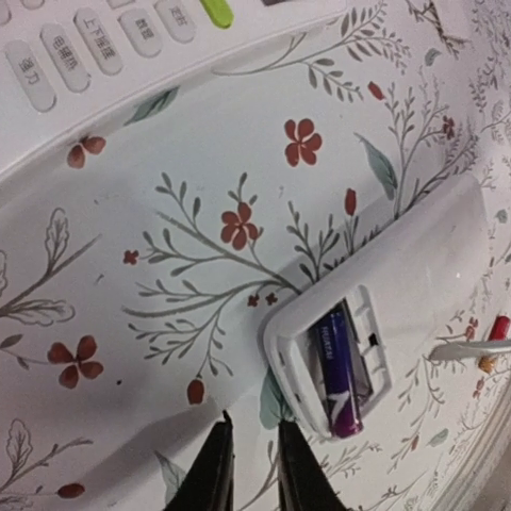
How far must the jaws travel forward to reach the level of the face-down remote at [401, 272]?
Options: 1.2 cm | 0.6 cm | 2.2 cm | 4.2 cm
4.2 cm
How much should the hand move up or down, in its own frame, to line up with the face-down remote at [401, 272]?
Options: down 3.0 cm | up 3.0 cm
up 3.0 cm
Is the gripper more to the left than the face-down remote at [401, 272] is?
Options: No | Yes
Yes
